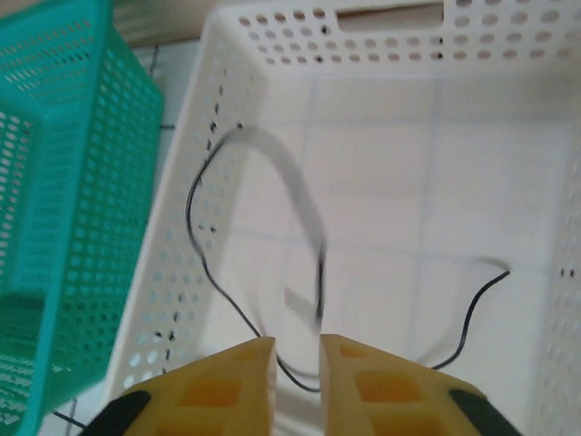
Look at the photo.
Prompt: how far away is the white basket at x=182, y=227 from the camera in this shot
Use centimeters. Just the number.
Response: 26.5

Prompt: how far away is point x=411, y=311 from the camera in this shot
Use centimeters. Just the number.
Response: 24.2

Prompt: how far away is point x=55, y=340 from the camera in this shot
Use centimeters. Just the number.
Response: 22.9

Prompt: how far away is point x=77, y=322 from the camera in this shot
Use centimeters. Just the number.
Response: 25.8

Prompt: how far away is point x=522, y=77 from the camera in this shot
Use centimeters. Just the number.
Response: 23.6

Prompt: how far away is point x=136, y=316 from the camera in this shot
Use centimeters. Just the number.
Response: 23.8

